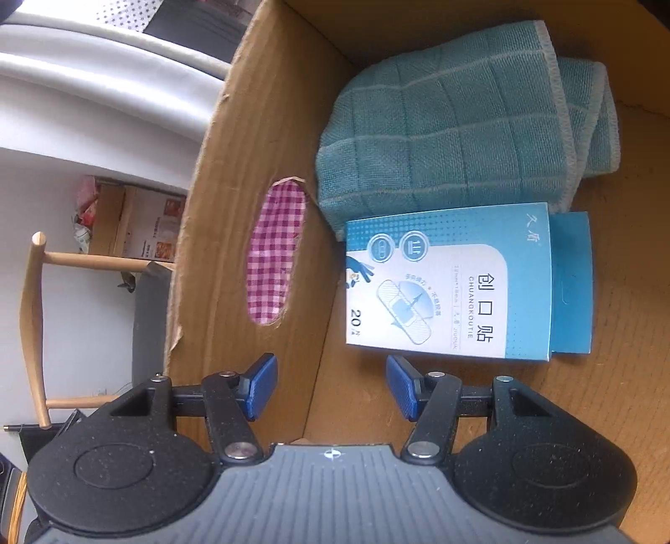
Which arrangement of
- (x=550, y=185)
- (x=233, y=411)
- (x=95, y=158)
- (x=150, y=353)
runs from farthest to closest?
(x=95, y=158), (x=150, y=353), (x=550, y=185), (x=233, y=411)

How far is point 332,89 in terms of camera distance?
0.528 ft

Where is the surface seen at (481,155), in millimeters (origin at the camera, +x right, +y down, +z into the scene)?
(74, -65, 133)

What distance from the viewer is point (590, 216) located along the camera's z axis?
124 mm

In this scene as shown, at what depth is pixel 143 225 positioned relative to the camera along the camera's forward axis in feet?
3.471

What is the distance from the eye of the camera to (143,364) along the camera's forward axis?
569 mm

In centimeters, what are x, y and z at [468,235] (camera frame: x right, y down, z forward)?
(6.6, -2.5, 14.3)

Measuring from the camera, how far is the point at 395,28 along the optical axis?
11.9 cm

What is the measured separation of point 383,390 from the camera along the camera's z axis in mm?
188

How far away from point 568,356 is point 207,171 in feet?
0.654

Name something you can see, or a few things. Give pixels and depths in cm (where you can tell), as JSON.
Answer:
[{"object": "cardboard box", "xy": [235, 234]}, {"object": "folded teal towel", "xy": [452, 130], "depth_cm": 13.8}, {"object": "blue plaster pack", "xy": [427, 289], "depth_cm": 15.3}]

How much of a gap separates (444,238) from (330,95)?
0.351 ft

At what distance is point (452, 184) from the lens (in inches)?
5.76

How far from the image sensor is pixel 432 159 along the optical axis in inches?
5.85

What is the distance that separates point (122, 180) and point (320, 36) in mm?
1082

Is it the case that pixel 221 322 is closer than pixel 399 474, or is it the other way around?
pixel 399 474

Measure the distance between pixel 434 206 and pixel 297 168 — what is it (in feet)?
0.250

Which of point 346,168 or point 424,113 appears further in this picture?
point 346,168
